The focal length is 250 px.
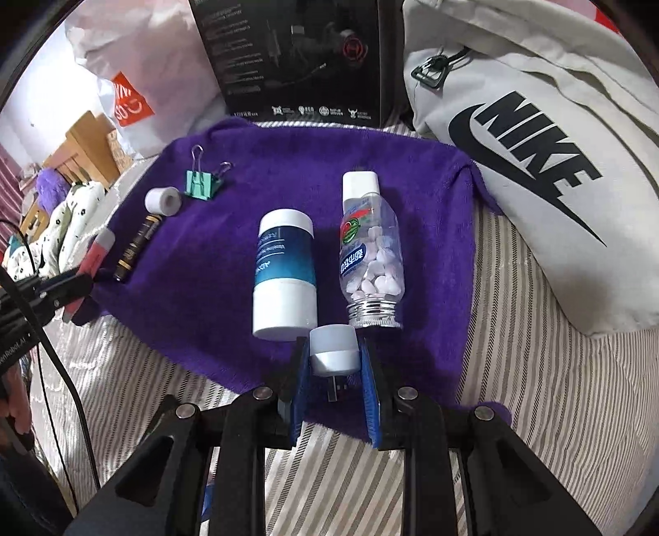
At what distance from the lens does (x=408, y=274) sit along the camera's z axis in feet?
0.528

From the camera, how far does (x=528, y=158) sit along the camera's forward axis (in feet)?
0.374

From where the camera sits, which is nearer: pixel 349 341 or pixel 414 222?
pixel 349 341

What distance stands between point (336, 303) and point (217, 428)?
0.108 meters

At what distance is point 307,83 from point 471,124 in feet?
0.588

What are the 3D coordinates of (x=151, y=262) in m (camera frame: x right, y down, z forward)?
(-0.173, -0.017, 0.194)

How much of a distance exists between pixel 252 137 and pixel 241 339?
19.1 centimetres

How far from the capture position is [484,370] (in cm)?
13.3

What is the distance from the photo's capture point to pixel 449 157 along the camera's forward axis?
0.538 ft

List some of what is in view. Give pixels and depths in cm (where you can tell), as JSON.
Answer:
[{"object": "clear pill bottle", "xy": [371, 248]}, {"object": "blue-and-white bottle", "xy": [286, 272], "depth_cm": 13.2}]

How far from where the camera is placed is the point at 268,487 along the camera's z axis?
0.374 ft

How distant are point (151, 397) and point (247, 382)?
0.368 ft

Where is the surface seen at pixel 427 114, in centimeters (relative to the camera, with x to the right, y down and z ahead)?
(8.6, -15.4, 18.8)

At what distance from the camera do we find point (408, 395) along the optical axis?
0.243ft

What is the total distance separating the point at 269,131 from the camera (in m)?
0.206

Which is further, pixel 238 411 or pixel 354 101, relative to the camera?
pixel 354 101

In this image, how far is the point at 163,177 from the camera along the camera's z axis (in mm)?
230

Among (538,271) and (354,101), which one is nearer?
(538,271)
